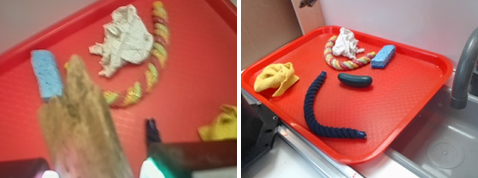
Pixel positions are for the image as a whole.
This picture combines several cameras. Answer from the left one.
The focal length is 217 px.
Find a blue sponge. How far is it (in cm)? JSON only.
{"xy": [46, 74], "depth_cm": 27.2}
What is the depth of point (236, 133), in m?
0.22
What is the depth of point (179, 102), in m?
0.27
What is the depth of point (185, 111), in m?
0.26
